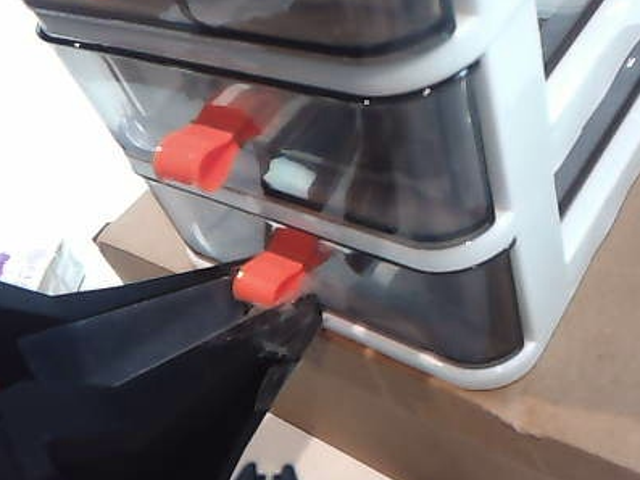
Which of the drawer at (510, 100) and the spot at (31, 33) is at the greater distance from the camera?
The spot at (31, 33), it's more distant.

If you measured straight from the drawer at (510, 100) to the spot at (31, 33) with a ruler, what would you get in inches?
The distance is about 25.4 in.

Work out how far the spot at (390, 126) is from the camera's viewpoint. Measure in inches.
Roughly 5.7 in from the viewpoint.

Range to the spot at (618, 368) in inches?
It's roughly 7.5 in from the lens.

